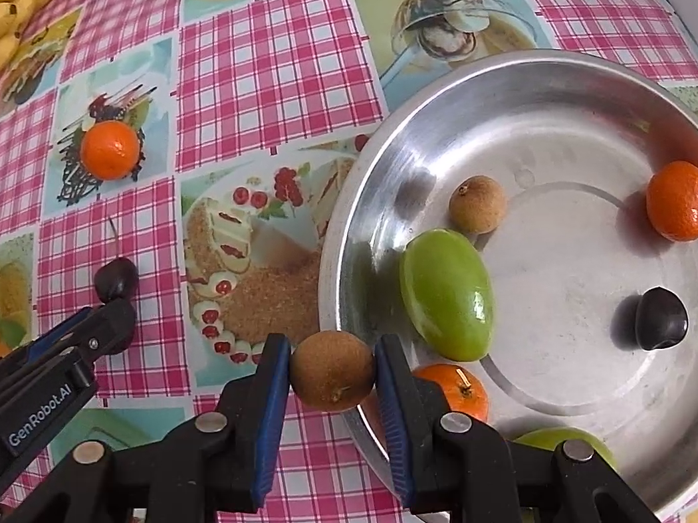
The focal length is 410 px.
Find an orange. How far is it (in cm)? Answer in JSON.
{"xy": [112, 142], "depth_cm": 21.0}
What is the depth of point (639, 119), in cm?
16.7
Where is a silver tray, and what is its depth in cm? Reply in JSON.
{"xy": [573, 133], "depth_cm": 18.6}
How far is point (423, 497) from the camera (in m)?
0.066
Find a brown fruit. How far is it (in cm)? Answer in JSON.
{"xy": [333, 371], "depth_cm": 11.2}
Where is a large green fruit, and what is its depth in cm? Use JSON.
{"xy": [447, 296], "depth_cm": 15.2}
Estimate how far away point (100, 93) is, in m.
0.265
